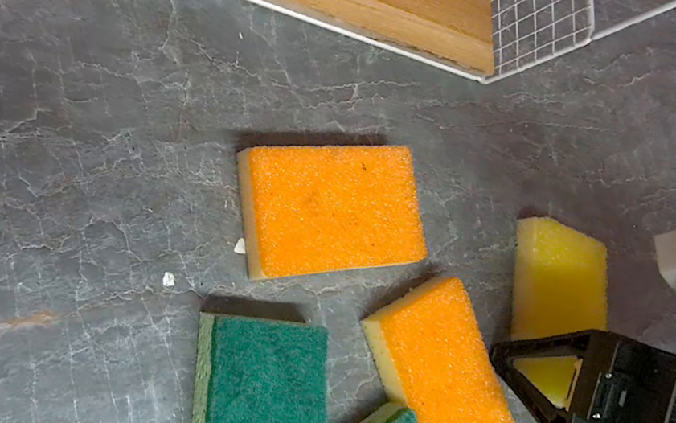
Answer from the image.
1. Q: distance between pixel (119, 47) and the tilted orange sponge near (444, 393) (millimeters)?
around 269 mm
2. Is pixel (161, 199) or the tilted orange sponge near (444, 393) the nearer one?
pixel (161, 199)
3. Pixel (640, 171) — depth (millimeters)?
around 576 mm
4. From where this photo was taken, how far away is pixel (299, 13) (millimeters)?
around 349 mm
